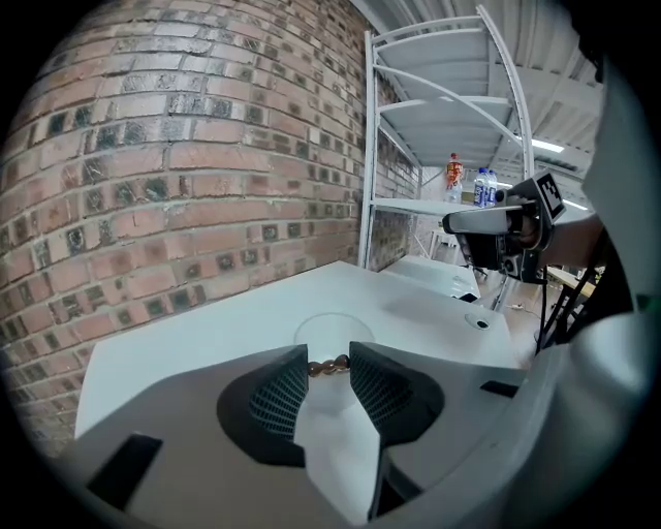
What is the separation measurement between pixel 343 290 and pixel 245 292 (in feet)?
0.890

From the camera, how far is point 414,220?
55.77 inches

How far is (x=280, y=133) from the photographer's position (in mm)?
341

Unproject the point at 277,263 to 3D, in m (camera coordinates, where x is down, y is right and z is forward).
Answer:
(0.003, -0.159, 0.452)

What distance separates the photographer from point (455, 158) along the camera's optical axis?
455mm

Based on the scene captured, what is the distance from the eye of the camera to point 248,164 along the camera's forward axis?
0.313 m

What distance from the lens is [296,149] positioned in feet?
1.284

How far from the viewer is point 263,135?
0.313m

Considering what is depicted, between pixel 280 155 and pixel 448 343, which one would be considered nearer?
pixel 448 343

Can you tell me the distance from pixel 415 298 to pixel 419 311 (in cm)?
6.2

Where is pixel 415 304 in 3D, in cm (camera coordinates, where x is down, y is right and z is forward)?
(10.8, 22.1, 36.9)

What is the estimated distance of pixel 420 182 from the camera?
1.199 m

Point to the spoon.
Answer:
(331, 364)

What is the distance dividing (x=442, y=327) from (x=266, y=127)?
636mm

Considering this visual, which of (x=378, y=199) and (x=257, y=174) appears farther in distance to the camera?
(x=378, y=199)

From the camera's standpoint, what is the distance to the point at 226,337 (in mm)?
239

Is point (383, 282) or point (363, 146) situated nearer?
point (383, 282)

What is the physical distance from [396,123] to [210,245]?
3.086 feet
